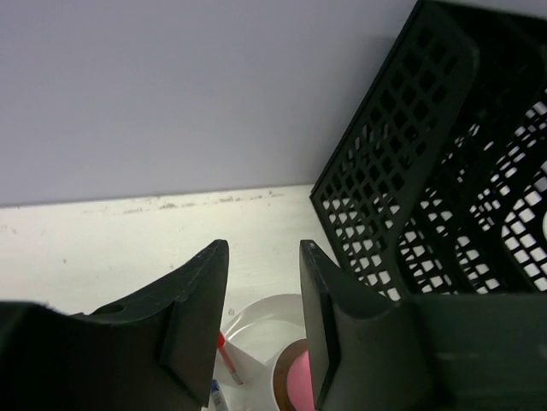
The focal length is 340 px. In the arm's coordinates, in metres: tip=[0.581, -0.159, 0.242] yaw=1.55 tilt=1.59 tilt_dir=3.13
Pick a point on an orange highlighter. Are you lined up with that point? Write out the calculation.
Orange highlighter: pixel (231, 363)
Where the gripper would land if lowered vertically: (223, 344)
Gap right in the image ≈ 0.009 m
Gap up in the image ≈ -0.008 m
Image right, in the arm's axes = (cos(yaw), sin(yaw)) = (cos(1.55), sin(1.55)) = (0.021, 1.000)
Image up, in the arm's axes = (-sin(yaw), cos(yaw)) = (-1.000, 0.021)
Move = gap right × image right + gap up × image up = 0.009 × (0.021, 1.000) + (-0.008) × (-1.000, 0.021) = (0.008, 0.009) m
Target = tip + move = (0.581, -0.159) + (0.008, 0.009) = (0.589, -0.150) m
Distance to move = √(0.008² + 0.009²) = 0.012 m
Lined up (within 0.02 m)? 0.012 < 0.02, so yes
